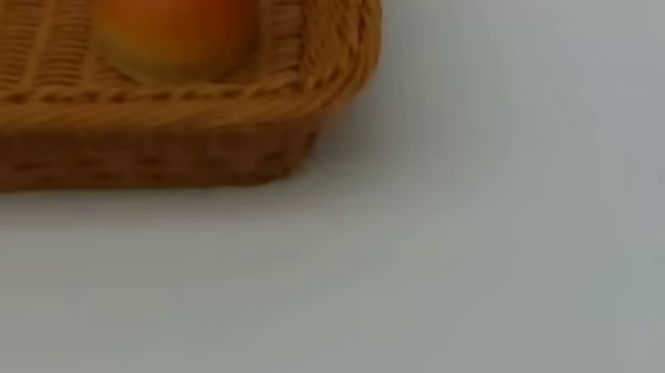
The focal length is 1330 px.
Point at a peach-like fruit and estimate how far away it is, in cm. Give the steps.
Location: (173, 1)
Edge pixels: (96, 5), (257, 5)
Span in pixels = 257 - 96 = 161 px
Physical span ~ 6.8 cm
Distance from the camera = focal length * physical span / span in pixels = 1330 * 6.8 / 161 = 56.2 cm
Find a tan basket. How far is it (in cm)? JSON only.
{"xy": [16, 140], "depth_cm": 50.3}
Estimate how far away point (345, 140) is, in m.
0.563
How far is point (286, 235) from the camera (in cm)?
52.4
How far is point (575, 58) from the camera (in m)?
0.597
